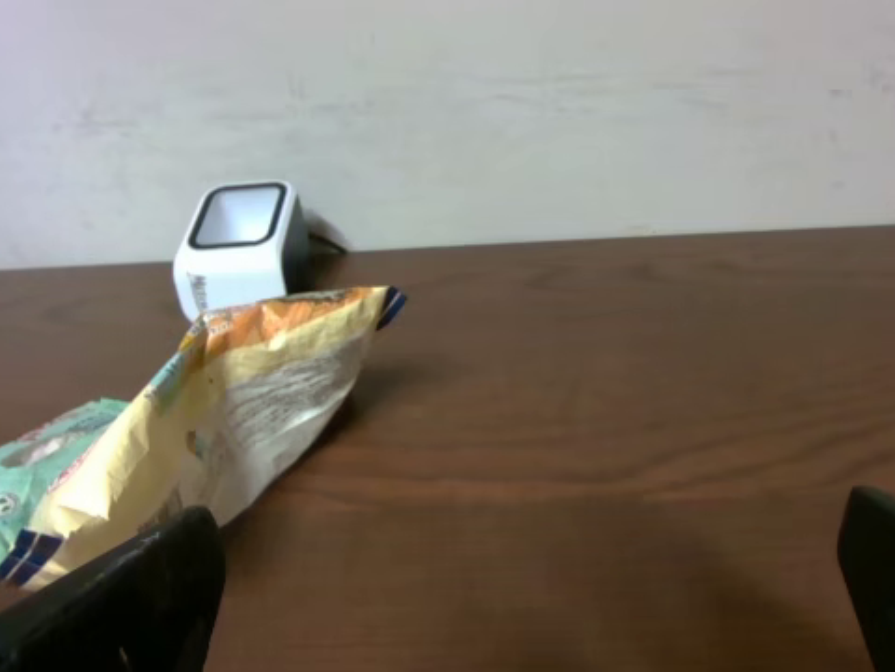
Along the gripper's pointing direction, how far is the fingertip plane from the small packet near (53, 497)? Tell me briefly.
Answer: 107 mm or so.
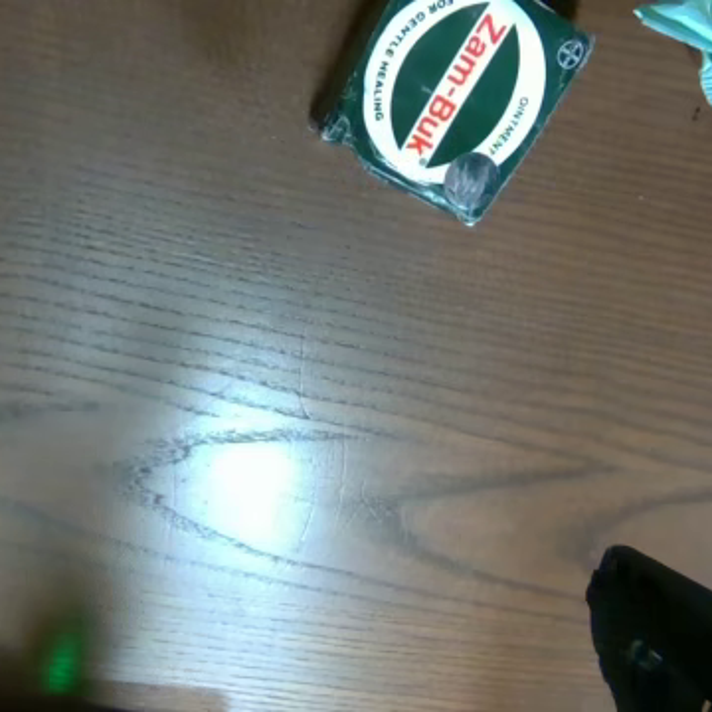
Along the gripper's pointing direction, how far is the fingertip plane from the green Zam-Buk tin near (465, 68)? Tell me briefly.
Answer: 134 mm or so.
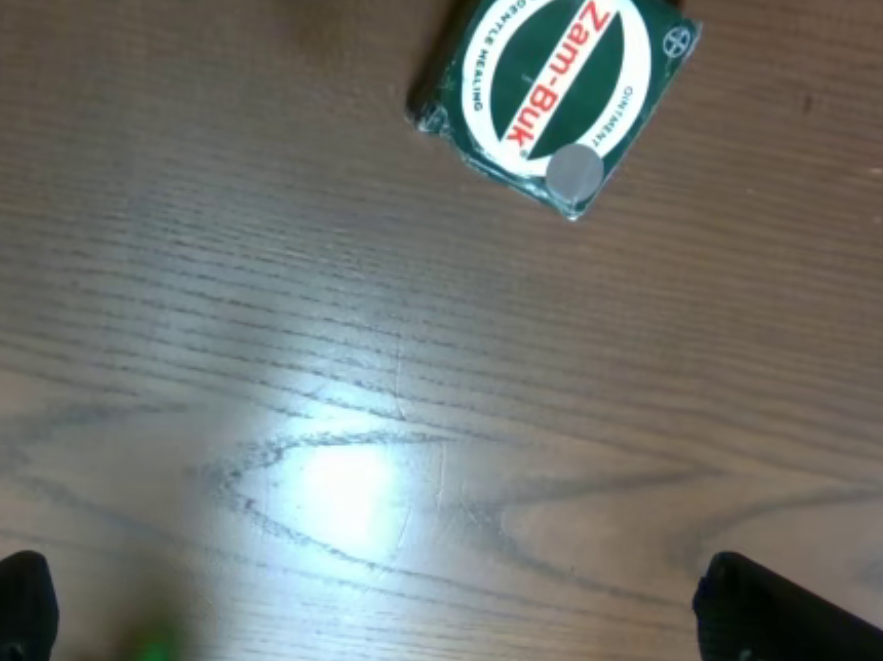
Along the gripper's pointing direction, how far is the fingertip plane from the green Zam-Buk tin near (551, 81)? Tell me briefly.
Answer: 135 mm or so.
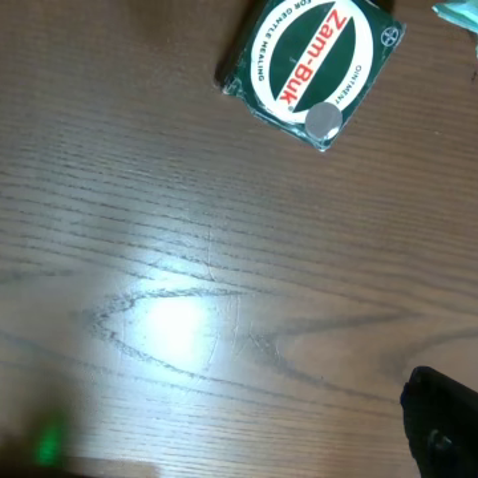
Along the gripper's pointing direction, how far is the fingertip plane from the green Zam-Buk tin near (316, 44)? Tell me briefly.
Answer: 134 mm or so.
